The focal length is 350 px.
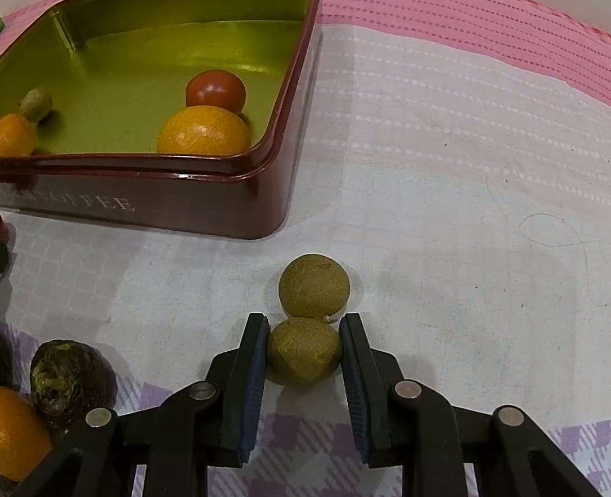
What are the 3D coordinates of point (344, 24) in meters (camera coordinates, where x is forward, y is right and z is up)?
(0.218, 0.029, 0.165)

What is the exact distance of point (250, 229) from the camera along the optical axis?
13.8 cm

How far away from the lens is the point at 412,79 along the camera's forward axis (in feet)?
0.626

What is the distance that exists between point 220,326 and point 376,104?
0.463 feet

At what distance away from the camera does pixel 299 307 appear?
0.120 metres

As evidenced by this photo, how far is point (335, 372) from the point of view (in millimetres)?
123

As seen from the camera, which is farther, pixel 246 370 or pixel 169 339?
pixel 169 339

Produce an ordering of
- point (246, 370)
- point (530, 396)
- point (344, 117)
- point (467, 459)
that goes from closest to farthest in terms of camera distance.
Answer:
point (467, 459), point (246, 370), point (530, 396), point (344, 117)

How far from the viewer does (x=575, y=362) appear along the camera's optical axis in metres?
0.119

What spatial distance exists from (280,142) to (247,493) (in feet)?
0.417

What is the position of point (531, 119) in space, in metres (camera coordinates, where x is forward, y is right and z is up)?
(0.180, 0.148, 0.082)

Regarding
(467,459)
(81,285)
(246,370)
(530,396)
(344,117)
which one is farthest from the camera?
(344,117)

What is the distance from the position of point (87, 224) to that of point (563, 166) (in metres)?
0.270

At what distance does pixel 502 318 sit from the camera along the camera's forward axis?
0.427 ft

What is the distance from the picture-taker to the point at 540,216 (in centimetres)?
15.1

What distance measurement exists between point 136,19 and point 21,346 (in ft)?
0.824

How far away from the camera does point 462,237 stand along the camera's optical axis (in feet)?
0.479

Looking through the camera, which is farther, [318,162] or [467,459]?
[318,162]

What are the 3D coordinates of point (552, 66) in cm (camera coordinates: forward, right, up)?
(20.7, 20.8, 15.1)

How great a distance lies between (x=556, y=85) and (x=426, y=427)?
0.896 ft

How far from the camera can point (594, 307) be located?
13.0 cm

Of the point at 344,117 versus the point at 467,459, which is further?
the point at 344,117

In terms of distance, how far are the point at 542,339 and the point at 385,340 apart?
7.5 centimetres
